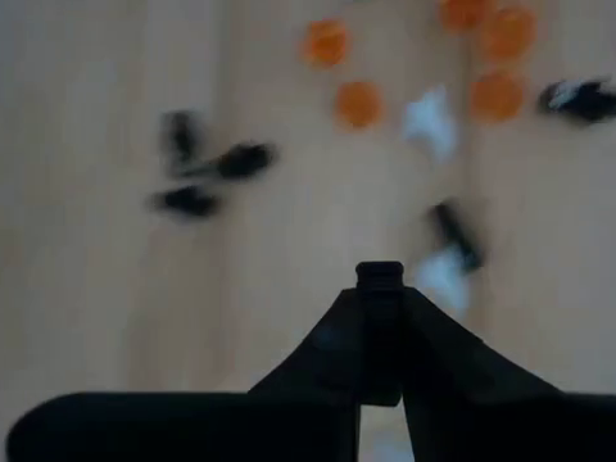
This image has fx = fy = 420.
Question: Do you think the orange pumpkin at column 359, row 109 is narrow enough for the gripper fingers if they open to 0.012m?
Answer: no

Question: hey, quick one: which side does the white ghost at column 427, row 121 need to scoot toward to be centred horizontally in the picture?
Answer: left

